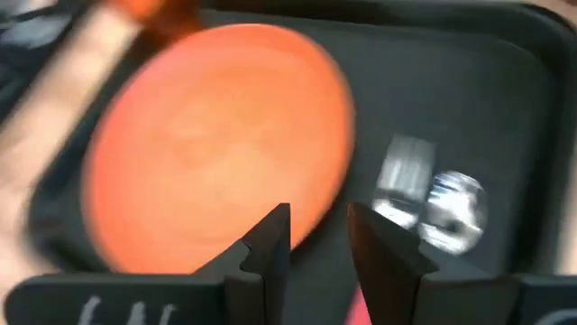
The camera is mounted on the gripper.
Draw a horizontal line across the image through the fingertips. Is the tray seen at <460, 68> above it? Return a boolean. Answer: True
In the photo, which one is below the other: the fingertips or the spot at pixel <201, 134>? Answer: The fingertips
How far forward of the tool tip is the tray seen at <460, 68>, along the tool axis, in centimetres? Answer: 15.0
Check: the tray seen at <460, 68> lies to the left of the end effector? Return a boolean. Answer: False
